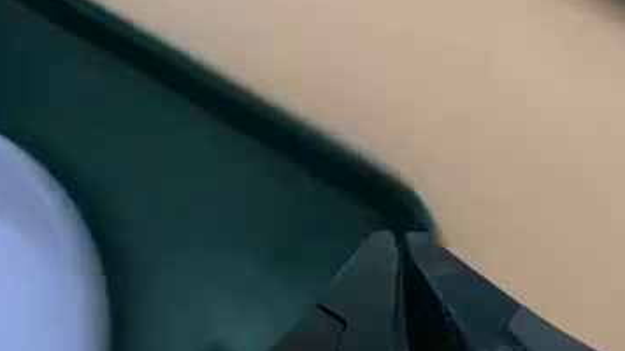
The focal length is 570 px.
depth reading for the spot at x=72, y=279:
34 centimeters
the spot at x=620, y=109 distance to camera:
35 centimeters
the spot at x=65, y=339 distance to camera:
33 centimeters
point-to-point distance the spot at x=276, y=6–the spot at x=336, y=176:
12 centimeters
depth of the spot at x=81, y=114:
37 centimeters
the spot at x=202, y=229 distance from viewpoint:
35 centimeters
